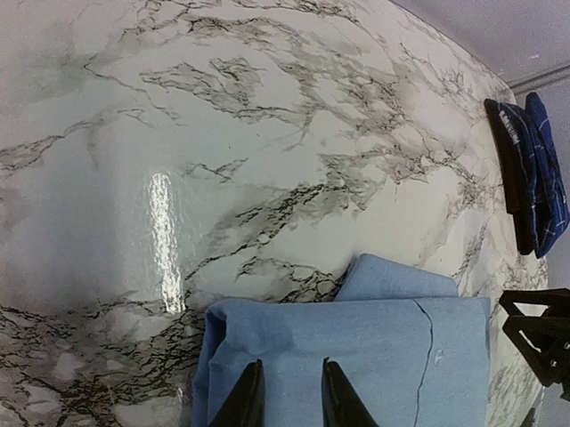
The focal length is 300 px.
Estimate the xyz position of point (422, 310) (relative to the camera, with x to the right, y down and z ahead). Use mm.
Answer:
(90, 62, 186)

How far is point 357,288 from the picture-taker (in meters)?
0.179

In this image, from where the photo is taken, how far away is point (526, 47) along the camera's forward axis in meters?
0.378

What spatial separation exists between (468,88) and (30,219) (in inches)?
18.51

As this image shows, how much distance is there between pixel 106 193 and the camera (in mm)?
119

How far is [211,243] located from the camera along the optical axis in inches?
5.61

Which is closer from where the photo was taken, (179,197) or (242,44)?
(179,197)

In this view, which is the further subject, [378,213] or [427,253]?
[427,253]

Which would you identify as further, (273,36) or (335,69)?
(335,69)

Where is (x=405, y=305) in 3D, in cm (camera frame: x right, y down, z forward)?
(7.4, 5.6, 17.9)

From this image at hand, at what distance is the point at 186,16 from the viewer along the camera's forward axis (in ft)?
0.484

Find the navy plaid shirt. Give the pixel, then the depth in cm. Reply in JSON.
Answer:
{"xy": [534, 178], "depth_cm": 31.5}

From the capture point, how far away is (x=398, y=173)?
0.729 ft

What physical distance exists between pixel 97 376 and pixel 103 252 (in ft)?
0.191

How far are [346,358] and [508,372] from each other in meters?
0.377

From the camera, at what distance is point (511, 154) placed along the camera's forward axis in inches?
13.55

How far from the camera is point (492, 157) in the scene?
34.5cm

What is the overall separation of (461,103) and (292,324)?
34.0cm
